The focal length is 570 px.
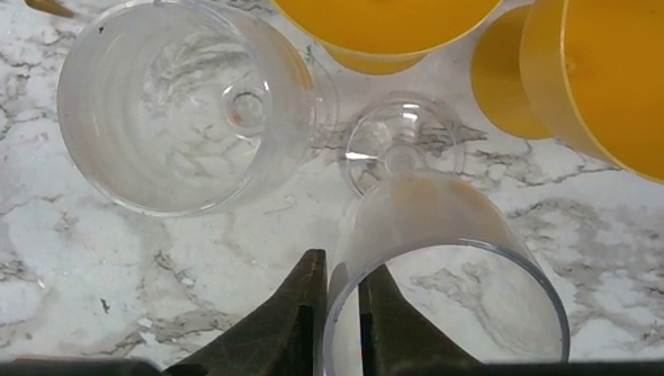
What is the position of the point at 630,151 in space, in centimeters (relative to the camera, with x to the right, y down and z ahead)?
(10.5, -1.3, 19.3)

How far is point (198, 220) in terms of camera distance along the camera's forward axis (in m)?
0.339

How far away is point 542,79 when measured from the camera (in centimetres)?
17.9

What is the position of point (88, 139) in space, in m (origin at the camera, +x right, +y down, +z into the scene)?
(-0.066, -0.013, 0.158)

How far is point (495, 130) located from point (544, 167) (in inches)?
1.40

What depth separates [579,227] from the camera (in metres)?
0.324

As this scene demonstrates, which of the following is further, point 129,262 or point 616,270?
point 129,262

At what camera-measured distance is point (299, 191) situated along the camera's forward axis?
333mm

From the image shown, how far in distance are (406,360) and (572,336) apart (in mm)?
295

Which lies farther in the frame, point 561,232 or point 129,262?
point 129,262

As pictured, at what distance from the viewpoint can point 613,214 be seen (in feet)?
1.054

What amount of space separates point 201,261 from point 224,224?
27 millimetres

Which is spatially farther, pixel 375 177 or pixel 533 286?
pixel 375 177

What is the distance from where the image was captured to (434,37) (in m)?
0.170

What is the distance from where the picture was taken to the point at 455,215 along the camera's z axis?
143 millimetres

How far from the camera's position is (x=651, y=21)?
0.731 ft

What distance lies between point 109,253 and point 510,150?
0.244 m
